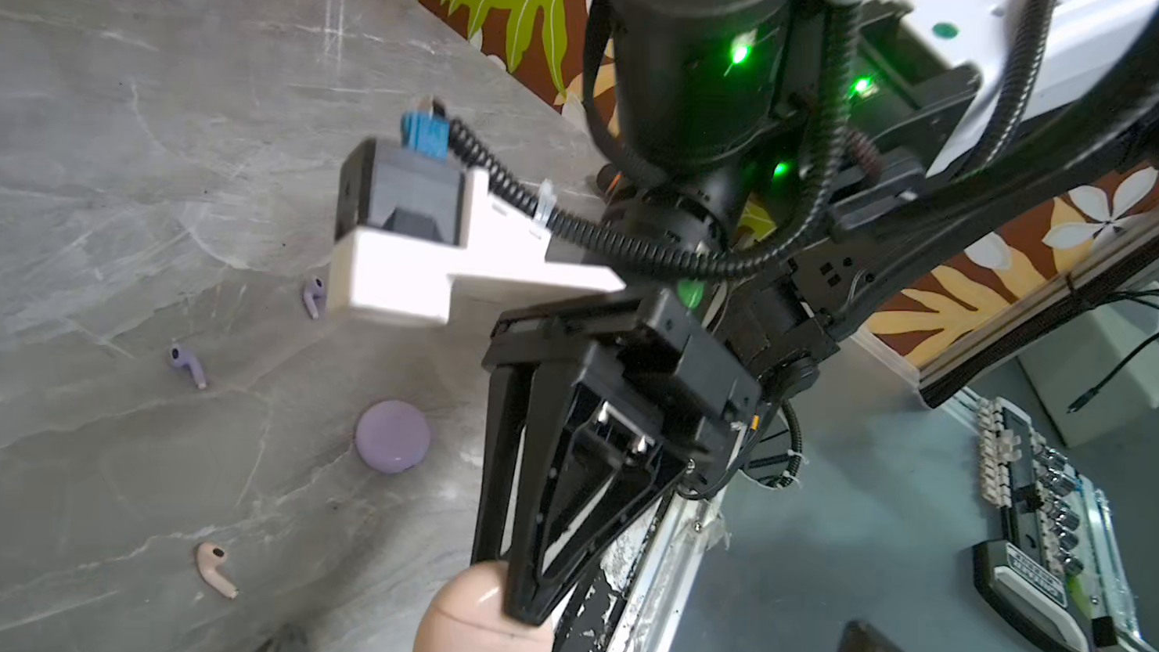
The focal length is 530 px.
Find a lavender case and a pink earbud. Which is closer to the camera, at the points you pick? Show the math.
Lavender case: at (394, 437), depth ≈ 36.4 cm
Pink earbud: at (210, 571), depth ≈ 29.6 cm
Depths: 29.6 < 36.4
Closer to the camera: pink earbud
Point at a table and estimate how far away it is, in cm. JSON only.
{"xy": [28, 137], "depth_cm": 39.6}
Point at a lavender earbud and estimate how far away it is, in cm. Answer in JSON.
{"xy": [190, 363], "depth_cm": 35.1}
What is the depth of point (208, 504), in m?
0.317
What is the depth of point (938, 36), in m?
0.220
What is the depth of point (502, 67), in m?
0.784
